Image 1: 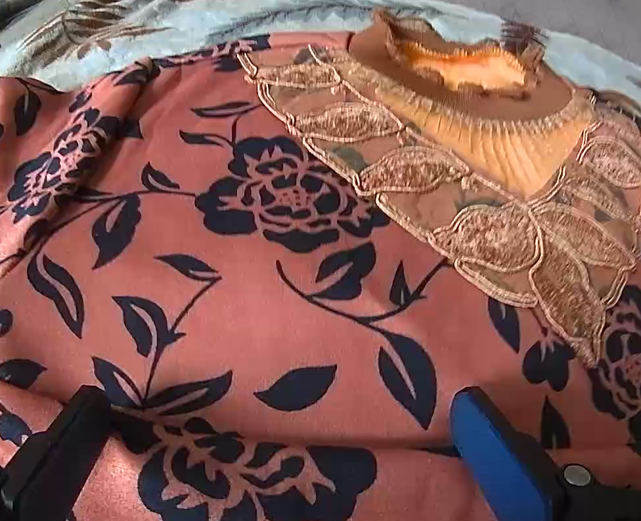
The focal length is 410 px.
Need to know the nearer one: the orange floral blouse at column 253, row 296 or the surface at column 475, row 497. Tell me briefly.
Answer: the surface at column 475, row 497
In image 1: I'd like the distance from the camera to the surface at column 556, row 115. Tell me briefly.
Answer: Somewhere near 208 millimetres.
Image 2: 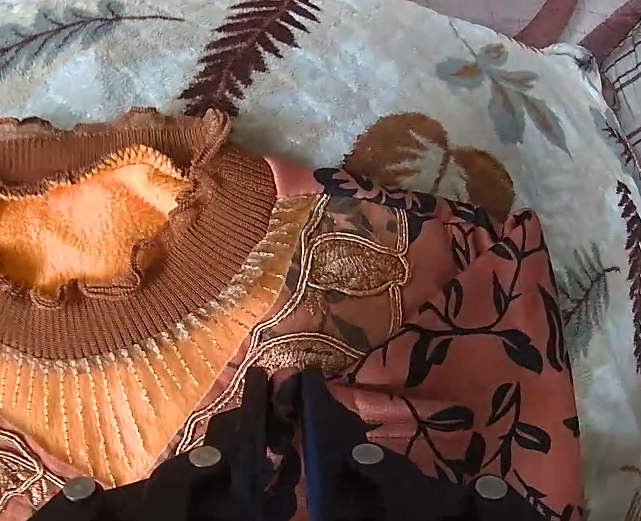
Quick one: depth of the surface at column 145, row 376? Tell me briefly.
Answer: I'd estimate 122 millimetres.
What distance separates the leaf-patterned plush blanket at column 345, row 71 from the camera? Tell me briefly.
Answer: That's 223 millimetres.
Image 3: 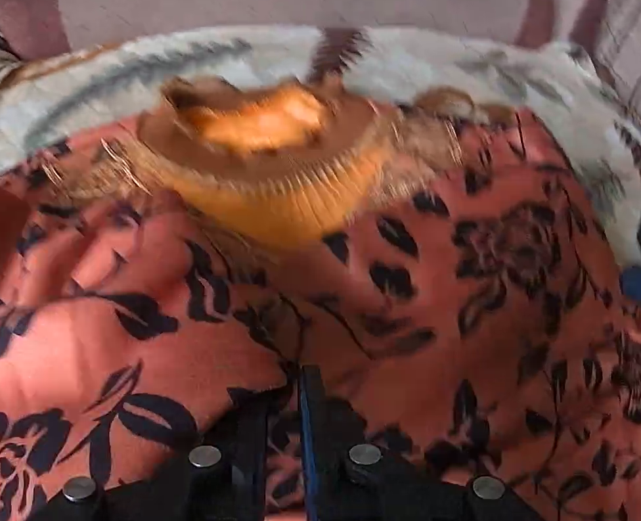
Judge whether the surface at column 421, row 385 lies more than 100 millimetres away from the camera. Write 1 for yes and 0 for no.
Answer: 1
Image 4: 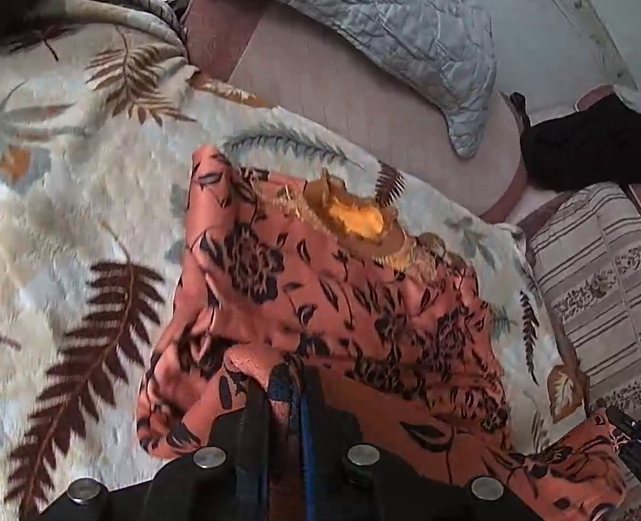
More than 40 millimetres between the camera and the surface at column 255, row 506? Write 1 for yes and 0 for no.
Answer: 1
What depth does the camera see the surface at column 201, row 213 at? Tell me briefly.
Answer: 320 millimetres, roughly.
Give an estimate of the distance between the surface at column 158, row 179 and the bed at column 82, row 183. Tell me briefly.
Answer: Estimated: 82 millimetres.
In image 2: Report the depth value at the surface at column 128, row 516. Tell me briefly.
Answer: Roughly 59 millimetres.
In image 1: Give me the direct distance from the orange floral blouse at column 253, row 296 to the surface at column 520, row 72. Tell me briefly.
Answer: roughly 234 millimetres
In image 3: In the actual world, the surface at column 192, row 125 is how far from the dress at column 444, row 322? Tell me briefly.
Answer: They're about 194 millimetres apart.
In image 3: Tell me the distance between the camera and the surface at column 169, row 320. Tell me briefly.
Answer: About 113 millimetres.
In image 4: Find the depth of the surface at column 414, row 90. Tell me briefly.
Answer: That's 624 millimetres.
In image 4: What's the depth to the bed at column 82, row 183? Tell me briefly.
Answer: 289 millimetres or so.
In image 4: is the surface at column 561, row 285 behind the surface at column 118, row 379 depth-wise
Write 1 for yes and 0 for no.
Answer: 1
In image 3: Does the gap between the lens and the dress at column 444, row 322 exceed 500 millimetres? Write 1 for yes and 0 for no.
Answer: 0
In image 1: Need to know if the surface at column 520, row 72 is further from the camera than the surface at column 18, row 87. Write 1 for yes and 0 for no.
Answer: 1
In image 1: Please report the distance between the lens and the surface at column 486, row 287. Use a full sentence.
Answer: The camera is 140 millimetres from the surface at column 486, row 287.
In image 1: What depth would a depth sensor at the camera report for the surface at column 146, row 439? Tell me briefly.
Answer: 100 millimetres.
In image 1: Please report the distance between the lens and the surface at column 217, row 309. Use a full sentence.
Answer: The camera is 127 millimetres from the surface at column 217, row 309.
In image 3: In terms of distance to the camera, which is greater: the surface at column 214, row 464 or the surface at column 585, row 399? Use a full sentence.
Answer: The surface at column 585, row 399 is the more distant one.
